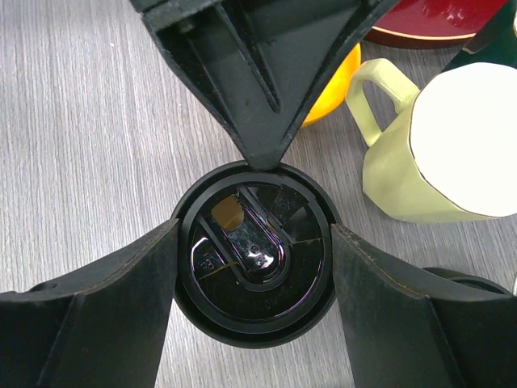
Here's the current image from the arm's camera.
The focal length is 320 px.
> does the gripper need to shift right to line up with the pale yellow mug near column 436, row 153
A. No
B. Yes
B. Yes
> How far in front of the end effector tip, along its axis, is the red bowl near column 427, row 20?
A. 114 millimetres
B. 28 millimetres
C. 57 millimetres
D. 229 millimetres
D. 229 millimetres
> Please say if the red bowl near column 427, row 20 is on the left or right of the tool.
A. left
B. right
B. right
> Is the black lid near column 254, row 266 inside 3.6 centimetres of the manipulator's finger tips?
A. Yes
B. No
A. Yes
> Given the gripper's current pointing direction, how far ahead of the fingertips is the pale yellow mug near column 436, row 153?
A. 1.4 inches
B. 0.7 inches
A. 1.4 inches
